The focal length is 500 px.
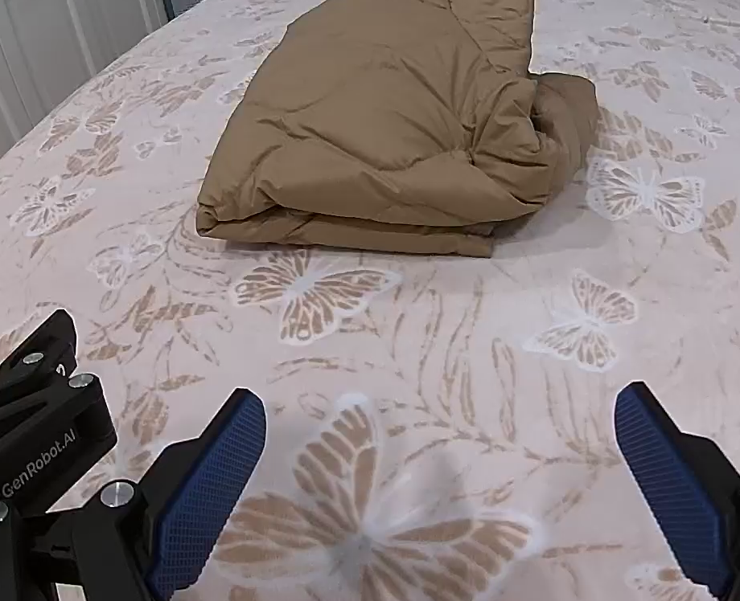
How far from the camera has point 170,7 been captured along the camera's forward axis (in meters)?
1.632

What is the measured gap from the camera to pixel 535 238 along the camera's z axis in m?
0.337

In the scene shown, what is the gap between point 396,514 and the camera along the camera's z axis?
8.80 inches

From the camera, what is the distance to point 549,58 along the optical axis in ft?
1.809

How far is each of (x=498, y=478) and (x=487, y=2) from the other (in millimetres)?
376

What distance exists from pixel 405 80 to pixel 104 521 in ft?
1.074

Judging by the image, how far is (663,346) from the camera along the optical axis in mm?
259

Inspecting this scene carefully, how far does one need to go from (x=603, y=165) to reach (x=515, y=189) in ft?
0.494

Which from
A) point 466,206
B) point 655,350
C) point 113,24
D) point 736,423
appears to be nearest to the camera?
point 736,423

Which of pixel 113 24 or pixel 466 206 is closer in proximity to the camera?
pixel 466 206

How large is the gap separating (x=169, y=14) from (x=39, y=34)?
2.323 ft

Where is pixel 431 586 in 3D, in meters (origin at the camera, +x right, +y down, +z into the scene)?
(0.023, 0.131, 0.198)

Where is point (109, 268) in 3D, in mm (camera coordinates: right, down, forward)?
(-219, -21, 375)

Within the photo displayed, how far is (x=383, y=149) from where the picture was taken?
0.304m

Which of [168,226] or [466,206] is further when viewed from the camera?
[168,226]

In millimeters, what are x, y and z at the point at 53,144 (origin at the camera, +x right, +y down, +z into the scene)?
(-452, -201, 567)

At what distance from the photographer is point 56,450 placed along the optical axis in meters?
0.097

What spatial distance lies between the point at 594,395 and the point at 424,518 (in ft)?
0.371

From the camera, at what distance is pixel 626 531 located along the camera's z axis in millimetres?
194

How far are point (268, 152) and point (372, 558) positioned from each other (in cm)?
25.8

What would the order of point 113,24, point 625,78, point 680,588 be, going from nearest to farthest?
point 680,588, point 625,78, point 113,24

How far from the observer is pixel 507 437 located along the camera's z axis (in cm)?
24.3

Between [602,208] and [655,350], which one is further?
[602,208]
